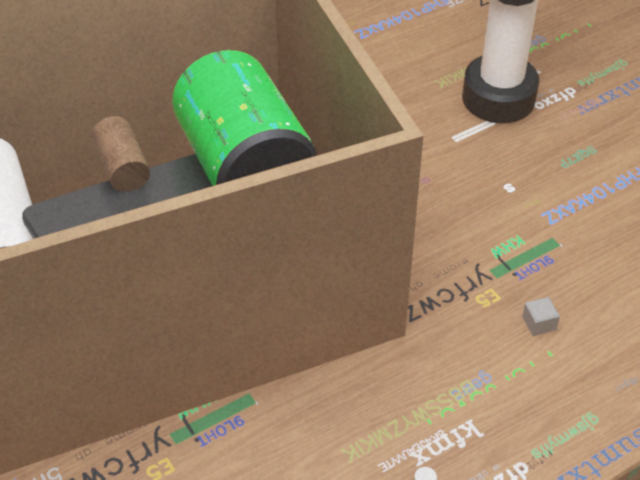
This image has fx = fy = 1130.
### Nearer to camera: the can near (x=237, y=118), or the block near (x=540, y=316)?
the can

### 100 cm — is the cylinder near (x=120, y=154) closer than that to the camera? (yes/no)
yes

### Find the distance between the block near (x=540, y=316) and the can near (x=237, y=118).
29.8 cm

